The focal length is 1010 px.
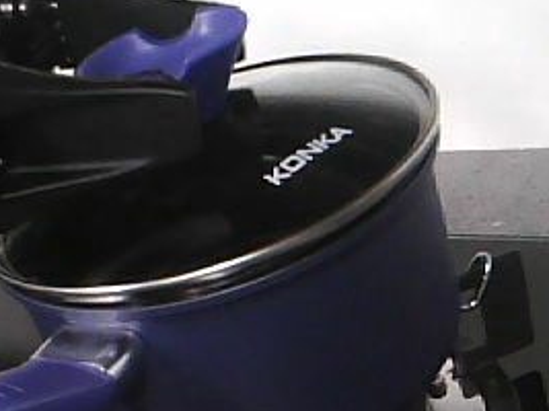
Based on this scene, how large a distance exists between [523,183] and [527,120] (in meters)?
0.04

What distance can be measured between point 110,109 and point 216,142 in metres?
0.05

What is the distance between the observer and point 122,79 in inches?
12.84

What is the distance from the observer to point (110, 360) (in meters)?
0.31

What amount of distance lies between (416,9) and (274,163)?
27.7 centimetres

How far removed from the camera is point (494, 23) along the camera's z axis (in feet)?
1.90

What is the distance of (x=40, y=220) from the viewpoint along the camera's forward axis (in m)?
0.35

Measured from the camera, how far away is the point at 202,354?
315 millimetres

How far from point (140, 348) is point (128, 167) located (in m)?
0.06

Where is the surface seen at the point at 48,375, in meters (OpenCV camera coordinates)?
(-0.067, 0.050, 0.295)

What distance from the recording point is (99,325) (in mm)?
314

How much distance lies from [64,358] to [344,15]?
14.16 inches

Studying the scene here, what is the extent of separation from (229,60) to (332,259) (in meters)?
0.08

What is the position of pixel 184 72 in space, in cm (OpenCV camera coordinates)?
(-3.0, -4.4, 33.9)

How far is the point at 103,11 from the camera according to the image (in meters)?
0.36

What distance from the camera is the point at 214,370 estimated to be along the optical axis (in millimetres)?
318

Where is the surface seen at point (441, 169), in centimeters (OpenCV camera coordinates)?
(9.9, -2.1, 62.2)

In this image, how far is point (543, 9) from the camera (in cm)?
56.3
